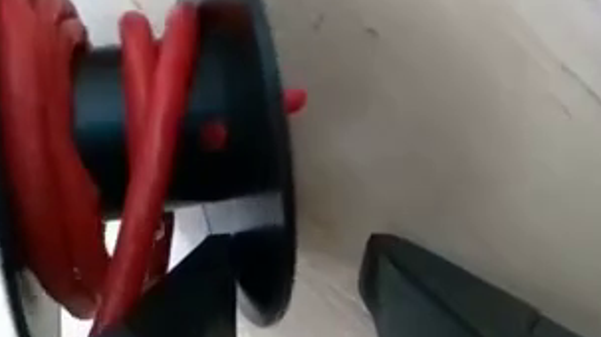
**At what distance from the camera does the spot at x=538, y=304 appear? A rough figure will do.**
3 inches

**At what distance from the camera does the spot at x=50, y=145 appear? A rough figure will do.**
3 inches

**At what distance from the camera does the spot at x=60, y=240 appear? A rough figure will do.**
3 inches

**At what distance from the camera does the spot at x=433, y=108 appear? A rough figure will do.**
4 inches

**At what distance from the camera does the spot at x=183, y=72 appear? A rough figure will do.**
4 inches

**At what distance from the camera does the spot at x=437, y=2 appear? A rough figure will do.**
3 inches

